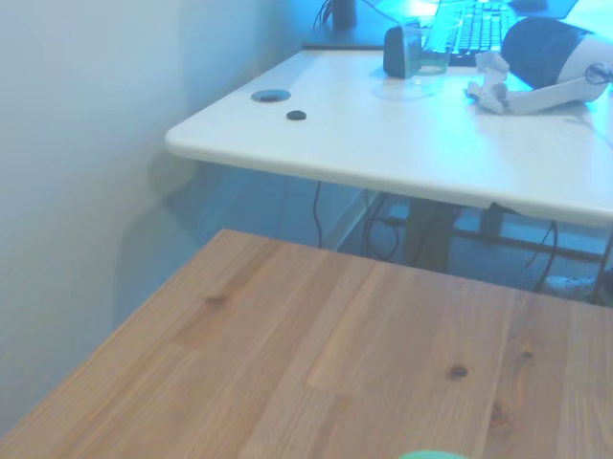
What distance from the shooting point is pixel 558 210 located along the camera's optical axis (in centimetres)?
67.7

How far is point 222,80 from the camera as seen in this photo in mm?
1185

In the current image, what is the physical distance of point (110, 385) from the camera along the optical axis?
18.34 inches

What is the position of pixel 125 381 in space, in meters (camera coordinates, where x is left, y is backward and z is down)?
(0.141, -0.469, 0.118)

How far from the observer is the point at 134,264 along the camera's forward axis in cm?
103.9

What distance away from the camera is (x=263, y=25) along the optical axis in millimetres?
1294

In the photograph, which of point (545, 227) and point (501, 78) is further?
point (545, 227)

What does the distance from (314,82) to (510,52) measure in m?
0.355

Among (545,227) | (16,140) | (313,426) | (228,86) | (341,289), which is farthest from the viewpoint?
(545,227)

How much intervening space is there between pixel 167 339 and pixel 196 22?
2.451 ft

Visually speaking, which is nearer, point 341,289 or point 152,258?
point 341,289

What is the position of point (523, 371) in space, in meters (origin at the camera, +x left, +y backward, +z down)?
(-0.171, -0.464, 0.109)

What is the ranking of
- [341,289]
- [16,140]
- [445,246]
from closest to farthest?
1. [341,289]
2. [16,140]
3. [445,246]

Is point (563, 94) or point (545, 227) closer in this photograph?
point (563, 94)

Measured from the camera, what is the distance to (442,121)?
0.917 meters

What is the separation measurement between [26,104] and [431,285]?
1.893ft

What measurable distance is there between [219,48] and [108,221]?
0.425 meters

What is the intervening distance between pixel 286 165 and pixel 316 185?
0.896 m

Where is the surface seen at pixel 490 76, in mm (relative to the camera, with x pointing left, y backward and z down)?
(-317, -1012, -268)

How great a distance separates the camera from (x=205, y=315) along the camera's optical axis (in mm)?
536

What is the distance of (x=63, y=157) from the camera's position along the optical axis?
0.856 metres

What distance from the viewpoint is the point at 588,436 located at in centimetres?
41.0

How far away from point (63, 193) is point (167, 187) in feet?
0.778
